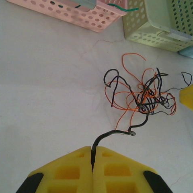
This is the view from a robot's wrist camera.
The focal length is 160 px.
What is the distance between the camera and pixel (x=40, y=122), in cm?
Roughly 25.3 cm from the viewpoint.
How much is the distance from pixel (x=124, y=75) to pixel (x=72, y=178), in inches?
roughly 12.2 in
